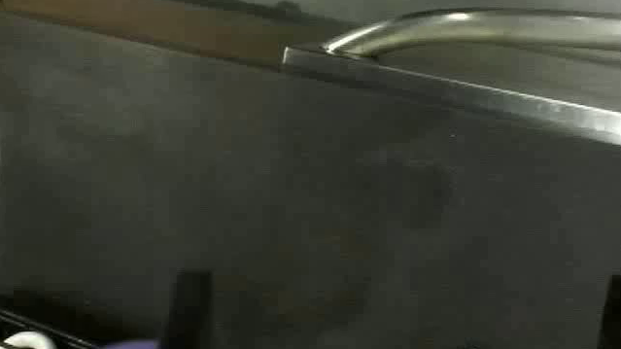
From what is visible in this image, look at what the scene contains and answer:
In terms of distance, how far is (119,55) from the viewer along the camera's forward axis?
0.48 meters

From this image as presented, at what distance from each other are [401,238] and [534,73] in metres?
0.16

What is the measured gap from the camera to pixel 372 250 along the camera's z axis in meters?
0.46

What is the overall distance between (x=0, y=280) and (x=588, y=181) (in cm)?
42.7

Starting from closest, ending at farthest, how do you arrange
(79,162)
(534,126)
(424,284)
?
(534,126), (424,284), (79,162)

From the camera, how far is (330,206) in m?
0.46

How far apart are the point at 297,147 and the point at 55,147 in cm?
17.8

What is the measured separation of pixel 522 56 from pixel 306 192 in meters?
0.18

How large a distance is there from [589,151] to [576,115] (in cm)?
2.3

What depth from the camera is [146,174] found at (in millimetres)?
490

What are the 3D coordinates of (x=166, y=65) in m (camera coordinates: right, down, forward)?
(-0.095, -0.071, 0.470)

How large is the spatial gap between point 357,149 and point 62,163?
214 millimetres

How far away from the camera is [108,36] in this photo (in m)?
0.48

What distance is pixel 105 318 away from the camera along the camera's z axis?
52.5cm

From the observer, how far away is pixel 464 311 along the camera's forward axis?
0.46 m

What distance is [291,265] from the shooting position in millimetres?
478

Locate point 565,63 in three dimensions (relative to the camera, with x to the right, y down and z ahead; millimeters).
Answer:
(173, -75, 502)

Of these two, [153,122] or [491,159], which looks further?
[153,122]

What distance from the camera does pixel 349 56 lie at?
1.640 feet

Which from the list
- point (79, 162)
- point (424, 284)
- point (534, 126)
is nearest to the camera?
point (534, 126)

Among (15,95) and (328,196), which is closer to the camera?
(328,196)

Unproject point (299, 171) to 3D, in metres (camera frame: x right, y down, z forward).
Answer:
(-0.007, -0.002, 0.463)

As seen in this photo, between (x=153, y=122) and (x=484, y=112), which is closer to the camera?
(x=484, y=112)
